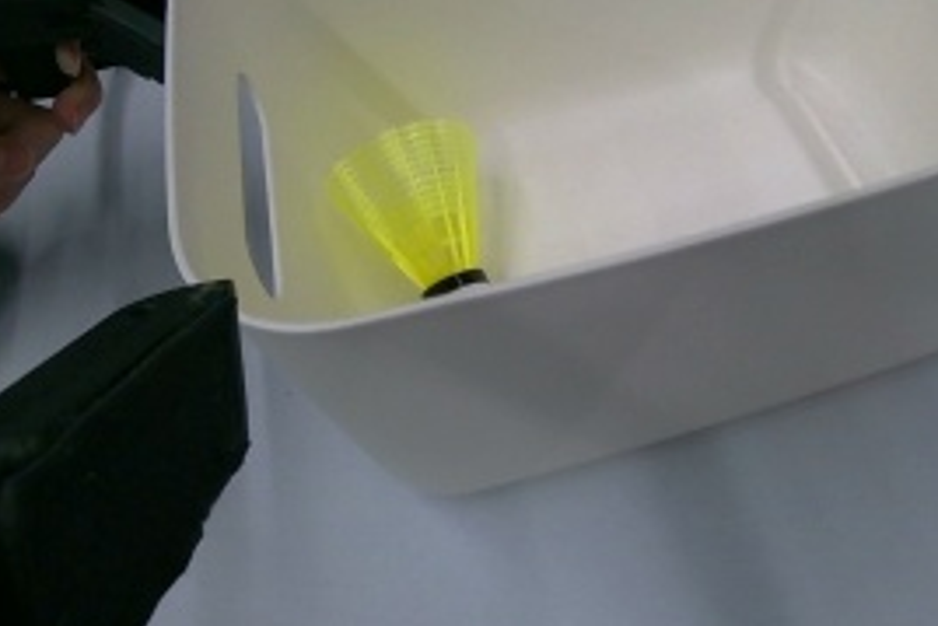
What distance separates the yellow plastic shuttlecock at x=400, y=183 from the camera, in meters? about 0.290 m
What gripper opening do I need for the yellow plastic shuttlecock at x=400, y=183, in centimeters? about 4.9 cm
